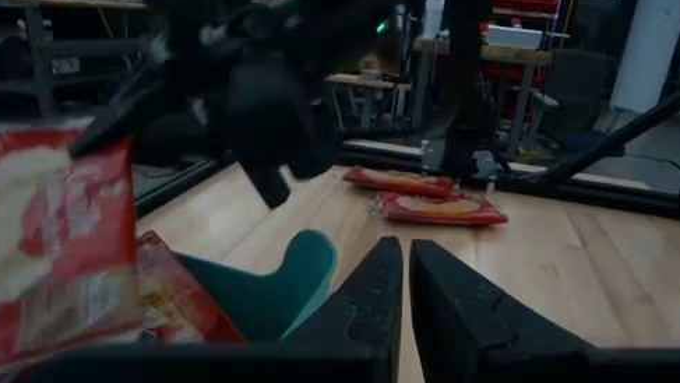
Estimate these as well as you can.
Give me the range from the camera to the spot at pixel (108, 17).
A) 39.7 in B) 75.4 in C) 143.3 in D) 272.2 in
C
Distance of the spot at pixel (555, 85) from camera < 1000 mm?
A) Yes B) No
B
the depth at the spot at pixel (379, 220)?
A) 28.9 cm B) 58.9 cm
B
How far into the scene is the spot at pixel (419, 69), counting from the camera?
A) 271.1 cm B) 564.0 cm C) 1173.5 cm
A
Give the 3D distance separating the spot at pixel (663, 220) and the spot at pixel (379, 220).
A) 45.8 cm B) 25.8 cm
A
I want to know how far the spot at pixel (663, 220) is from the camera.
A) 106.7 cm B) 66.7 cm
B
